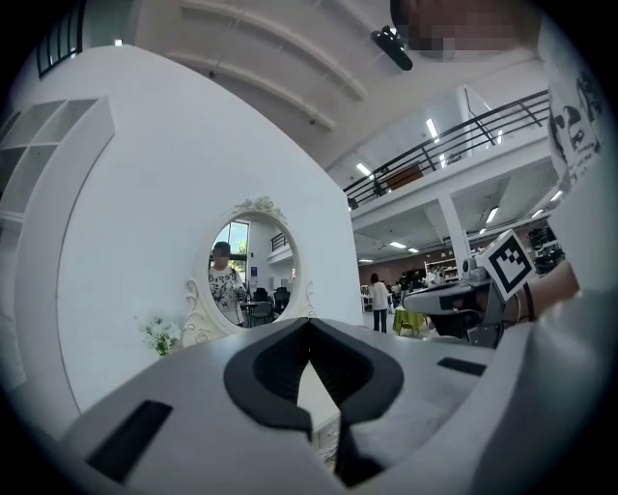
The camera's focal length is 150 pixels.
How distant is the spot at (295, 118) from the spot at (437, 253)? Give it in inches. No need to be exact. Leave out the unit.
288

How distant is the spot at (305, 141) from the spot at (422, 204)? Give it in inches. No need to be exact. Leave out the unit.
148

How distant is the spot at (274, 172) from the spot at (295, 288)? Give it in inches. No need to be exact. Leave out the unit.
28

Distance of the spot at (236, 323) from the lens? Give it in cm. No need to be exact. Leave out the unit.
54

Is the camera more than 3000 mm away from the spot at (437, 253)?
yes

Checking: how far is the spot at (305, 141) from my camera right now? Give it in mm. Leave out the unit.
3951

